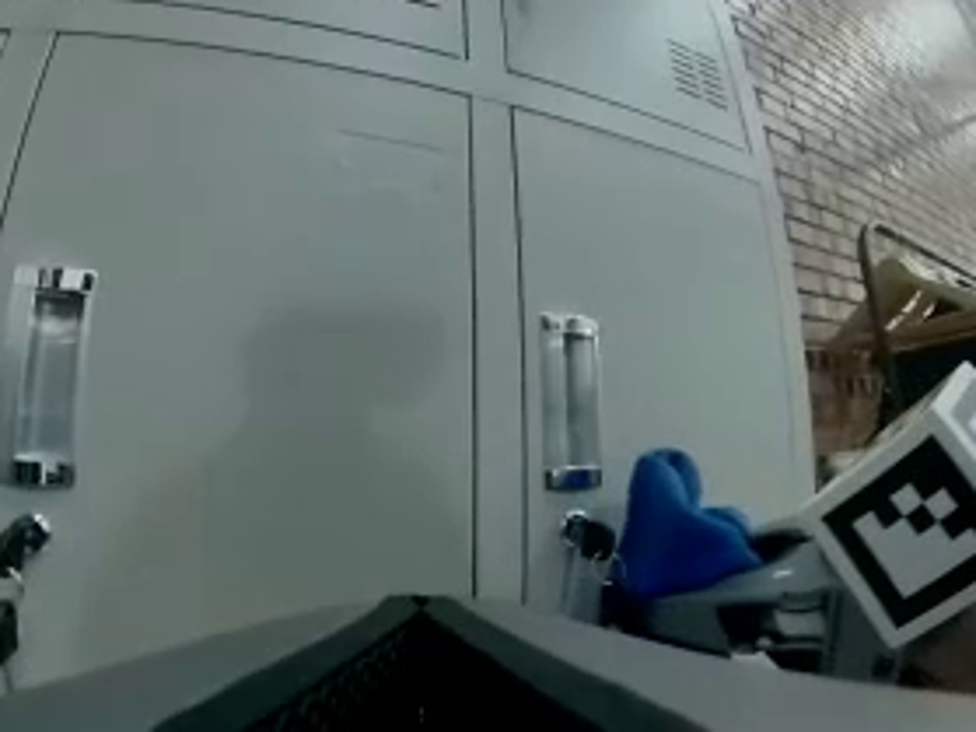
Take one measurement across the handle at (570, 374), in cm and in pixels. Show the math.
Physical size ≈ 10.9 cm
Opposite edges: (569, 312), (573, 487)
Size in the image = √((573 - 569)² + (487 - 312)²) = 175 px
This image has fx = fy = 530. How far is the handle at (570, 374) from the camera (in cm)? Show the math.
Depth = focal length · physical size / size in the image = 530 · 10.9 / 175 = 33.0 cm
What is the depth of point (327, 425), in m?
0.268
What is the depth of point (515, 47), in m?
0.358
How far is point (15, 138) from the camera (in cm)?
23.7
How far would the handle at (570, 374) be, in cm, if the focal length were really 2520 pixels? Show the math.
Depth = focal length · physical size / size in the image = 2520 · 10.9 / 175 = 157.0 cm
